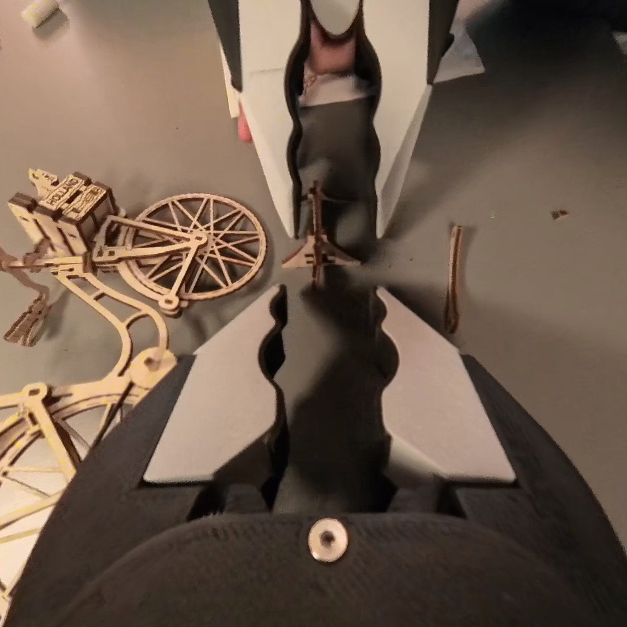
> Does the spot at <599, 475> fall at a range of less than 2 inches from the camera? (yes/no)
No
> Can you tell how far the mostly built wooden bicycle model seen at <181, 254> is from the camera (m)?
About 0.165 meters.
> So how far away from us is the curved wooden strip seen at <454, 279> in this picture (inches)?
I'd say 6.0 inches.
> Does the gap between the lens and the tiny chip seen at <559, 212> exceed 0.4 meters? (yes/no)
No
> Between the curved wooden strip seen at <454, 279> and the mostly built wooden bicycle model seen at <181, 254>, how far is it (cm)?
Around 13.6 centimeters.
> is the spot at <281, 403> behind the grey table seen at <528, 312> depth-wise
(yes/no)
No
